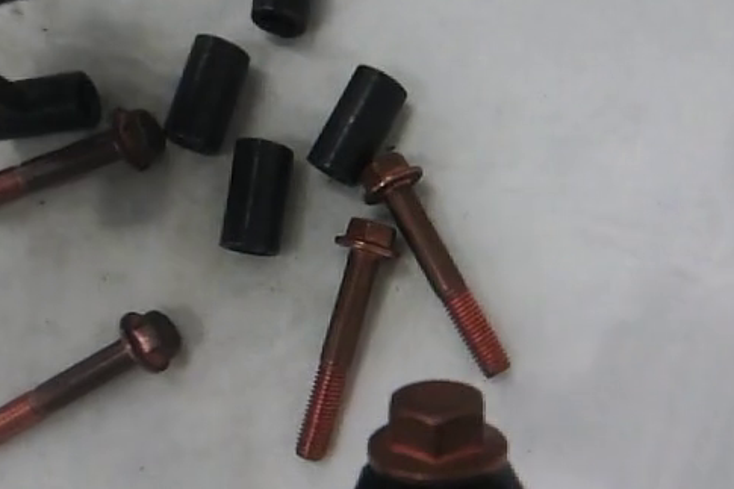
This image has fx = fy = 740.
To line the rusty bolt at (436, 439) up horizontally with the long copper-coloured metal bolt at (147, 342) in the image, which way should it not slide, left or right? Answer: right
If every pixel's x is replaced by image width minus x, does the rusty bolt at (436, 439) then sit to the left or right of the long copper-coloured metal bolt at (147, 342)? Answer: left
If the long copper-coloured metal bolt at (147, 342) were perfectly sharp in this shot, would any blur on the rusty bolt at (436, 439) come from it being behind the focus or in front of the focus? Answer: in front of the focus
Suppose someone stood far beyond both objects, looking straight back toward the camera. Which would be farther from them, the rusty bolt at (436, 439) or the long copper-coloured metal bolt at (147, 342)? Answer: the rusty bolt
